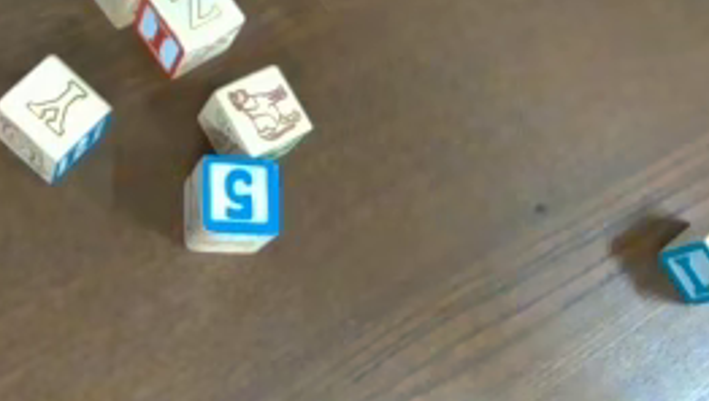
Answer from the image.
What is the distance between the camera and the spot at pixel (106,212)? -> about 0.337 m
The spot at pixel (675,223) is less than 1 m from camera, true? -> yes
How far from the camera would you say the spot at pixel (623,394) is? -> about 0.406 m
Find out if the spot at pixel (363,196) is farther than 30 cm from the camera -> yes
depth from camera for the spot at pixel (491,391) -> about 0.381 m
